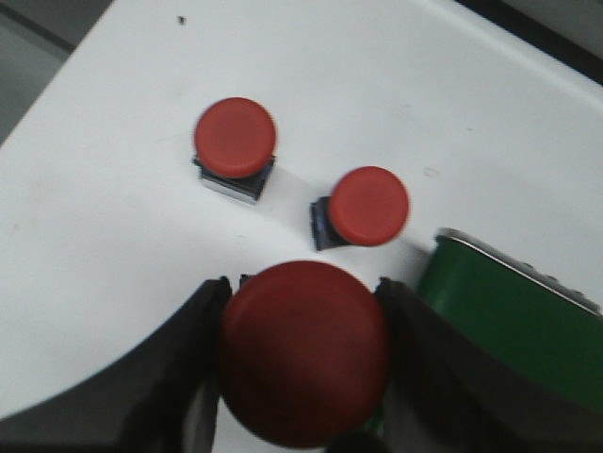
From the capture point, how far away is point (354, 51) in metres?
0.309

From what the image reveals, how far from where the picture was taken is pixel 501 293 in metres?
0.217

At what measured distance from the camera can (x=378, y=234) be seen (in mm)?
211

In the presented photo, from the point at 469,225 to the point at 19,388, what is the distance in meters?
0.276

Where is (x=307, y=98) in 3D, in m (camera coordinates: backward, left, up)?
(-0.299, -0.003, 0.069)

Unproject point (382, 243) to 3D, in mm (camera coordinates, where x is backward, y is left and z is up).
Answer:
(-213, -37, -18)

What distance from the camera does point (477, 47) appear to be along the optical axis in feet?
1.051

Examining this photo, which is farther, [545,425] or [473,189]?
[473,189]

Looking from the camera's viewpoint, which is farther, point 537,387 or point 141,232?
point 141,232

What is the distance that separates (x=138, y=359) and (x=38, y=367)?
0.215 meters

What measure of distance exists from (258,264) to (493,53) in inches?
8.49

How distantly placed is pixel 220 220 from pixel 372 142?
0.109 meters

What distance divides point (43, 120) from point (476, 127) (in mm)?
271

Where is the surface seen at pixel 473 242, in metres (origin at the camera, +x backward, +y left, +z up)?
(-0.219, -0.081, -0.017)

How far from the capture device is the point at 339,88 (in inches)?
11.93

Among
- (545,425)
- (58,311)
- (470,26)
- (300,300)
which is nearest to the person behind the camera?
(545,425)

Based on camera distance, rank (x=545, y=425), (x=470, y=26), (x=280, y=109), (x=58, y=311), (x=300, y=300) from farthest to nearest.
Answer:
1. (x=470, y=26)
2. (x=280, y=109)
3. (x=58, y=311)
4. (x=300, y=300)
5. (x=545, y=425)

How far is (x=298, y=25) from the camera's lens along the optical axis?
12.13 inches

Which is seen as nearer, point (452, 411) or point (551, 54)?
point (452, 411)

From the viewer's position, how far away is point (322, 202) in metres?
0.251

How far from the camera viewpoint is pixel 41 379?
252 millimetres

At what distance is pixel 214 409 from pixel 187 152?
0.648ft

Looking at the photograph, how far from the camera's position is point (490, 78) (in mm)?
317
